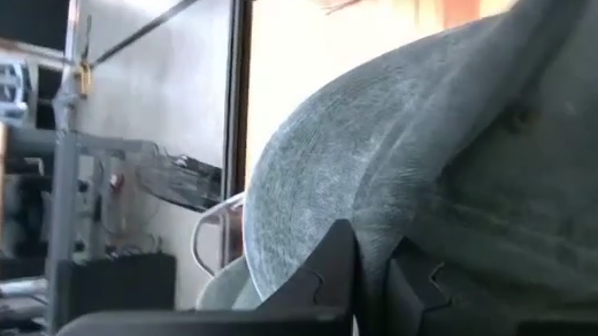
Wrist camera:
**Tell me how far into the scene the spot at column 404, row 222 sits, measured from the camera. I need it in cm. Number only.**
9.2

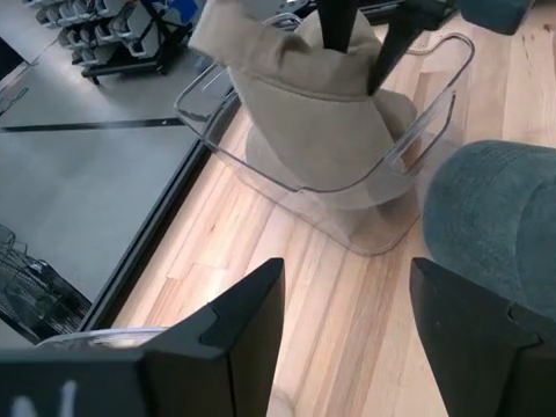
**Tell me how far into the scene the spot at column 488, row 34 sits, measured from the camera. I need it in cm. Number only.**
40.7

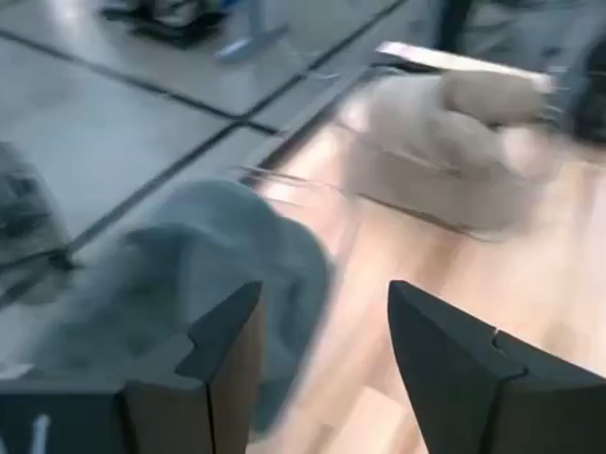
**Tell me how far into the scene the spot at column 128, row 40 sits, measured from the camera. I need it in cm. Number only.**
305.4

